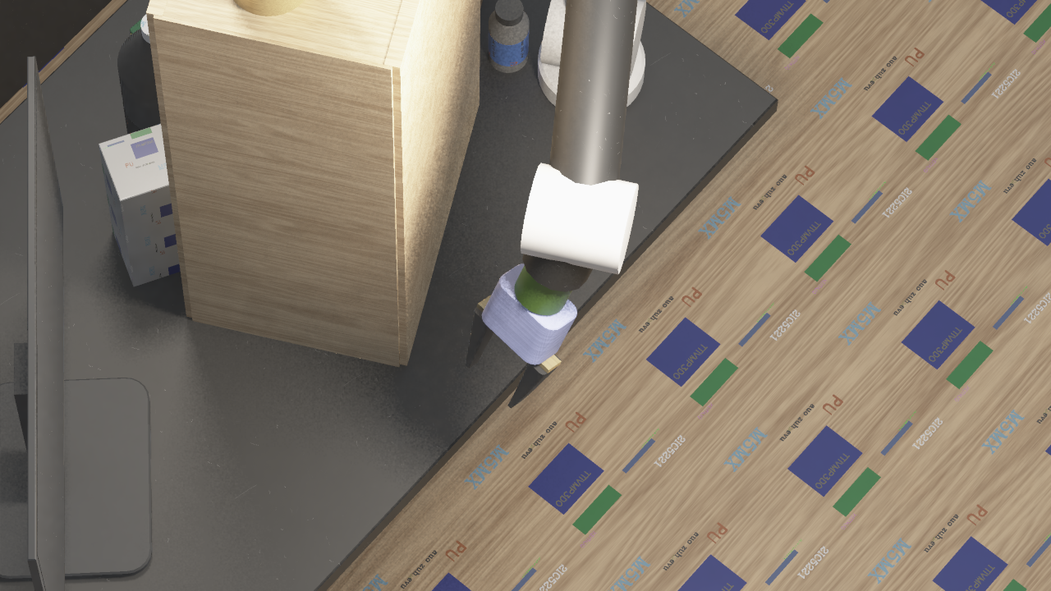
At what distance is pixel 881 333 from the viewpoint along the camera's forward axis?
5.15m

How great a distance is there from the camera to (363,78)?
3.89 metres

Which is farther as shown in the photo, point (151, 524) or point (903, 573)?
point (903, 573)

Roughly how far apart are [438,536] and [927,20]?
92.8 cm

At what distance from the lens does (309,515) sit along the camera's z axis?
438.2 cm

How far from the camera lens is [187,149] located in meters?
4.11

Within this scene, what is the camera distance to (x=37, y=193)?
13.351ft

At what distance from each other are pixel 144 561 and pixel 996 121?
4.695 ft

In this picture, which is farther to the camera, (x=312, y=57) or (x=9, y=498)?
(x=9, y=498)

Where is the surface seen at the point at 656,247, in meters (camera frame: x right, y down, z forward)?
(0.160, -0.059, 5.195)

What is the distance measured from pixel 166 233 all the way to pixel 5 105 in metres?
0.91

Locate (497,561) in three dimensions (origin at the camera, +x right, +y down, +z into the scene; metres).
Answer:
(-0.033, 0.314, 5.014)

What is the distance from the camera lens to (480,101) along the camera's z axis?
4.59 m

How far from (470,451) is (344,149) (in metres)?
1.10

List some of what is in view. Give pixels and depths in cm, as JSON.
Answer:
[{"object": "bottle", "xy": [508, 36], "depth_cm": 453.9}]

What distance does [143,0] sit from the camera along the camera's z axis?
4.64m

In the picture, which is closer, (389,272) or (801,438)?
(389,272)

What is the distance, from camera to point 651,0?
5.34 m
